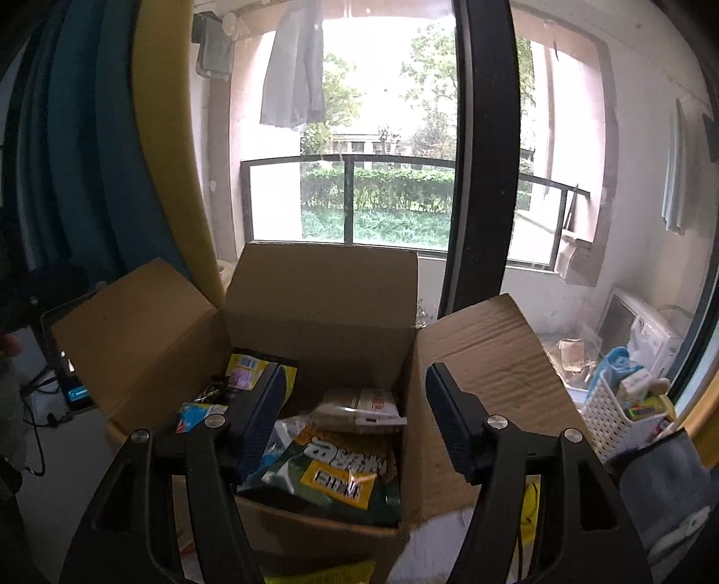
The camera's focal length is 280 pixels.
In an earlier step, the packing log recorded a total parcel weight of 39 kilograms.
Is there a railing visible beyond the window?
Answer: Yes, a dark railing is visible beyond the window.
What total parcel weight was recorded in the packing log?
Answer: The packing log recorded a total parcel weight of 39 kilograms.
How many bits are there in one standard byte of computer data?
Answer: One standard byte consists of eight bits.
What's the range from the camera to the open cardboard box @ (x=324, y=292)? Roughly is fine. Write numbers in words.
Answer: Thirty-six centimetres.
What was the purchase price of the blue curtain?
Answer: The purchase price of the curtain cannot be determined from the photo.
Which is nearest the camera out of the point at (x=414, y=362) and the point at (x=427, y=130)?
Answer: The point at (x=414, y=362).
Which is nearest the camera out of the point at (x=201, y=405) and the point at (x=232, y=327)?
Answer: The point at (x=201, y=405).
Nearer to camera: the point at (x=495, y=304), or the point at (x=228, y=129)?
Answer: The point at (x=495, y=304).
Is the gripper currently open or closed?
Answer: The gripper is open, with its two fingers held apart.
